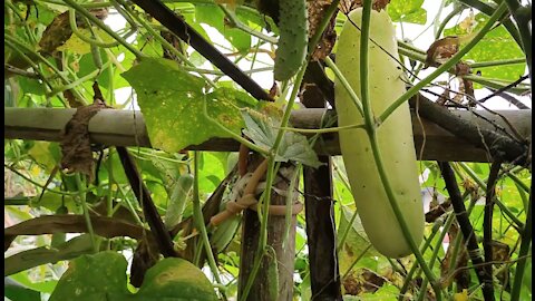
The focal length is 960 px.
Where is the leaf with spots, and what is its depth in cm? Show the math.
Location: (182, 105)
Edge pixels: (123, 76), (239, 133)
Size in pixels = sqrt((239 - 123)^2 + (133 - 76)^2) = 129 px
Actual size ≈ 13.5 cm
Depth = focal length * actual size / size in pixels = 960 * 13.5 / 129 = 100.5 cm
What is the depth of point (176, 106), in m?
1.014
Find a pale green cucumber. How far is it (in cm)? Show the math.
Location: (386, 137)
Edge pixels: (359, 8), (395, 255)
Size in pixels = sqrt((395 - 359)^2 + (255 - 8)^2) = 250 px
Actual size ≈ 23.0 cm
Depth = focal length * actual size / size in pixels = 960 * 23.0 / 250 = 88.3 cm
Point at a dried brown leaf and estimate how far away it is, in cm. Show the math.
Location: (74, 227)
Edge pixels: (3, 230), (148, 231)
Size in pixels = sqrt((148 - 3)^2 + (231 - 230)^2) = 145 px
Actual size ≈ 19.3 cm
Depth = focal length * actual size / size in pixels = 960 * 19.3 / 145 = 127.8 cm
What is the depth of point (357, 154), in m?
0.890
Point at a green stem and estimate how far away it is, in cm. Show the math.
Location: (201, 223)
Edge pixels: (194, 152), (225, 298)
Size in pixels = sqrt((225 - 194)^2 + (298 - 152)^2) = 149 px
Actual size ≈ 17.6 cm
Depth = focal length * actual size / size in pixels = 960 * 17.6 / 149 = 113.4 cm
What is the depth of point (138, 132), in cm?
112.4
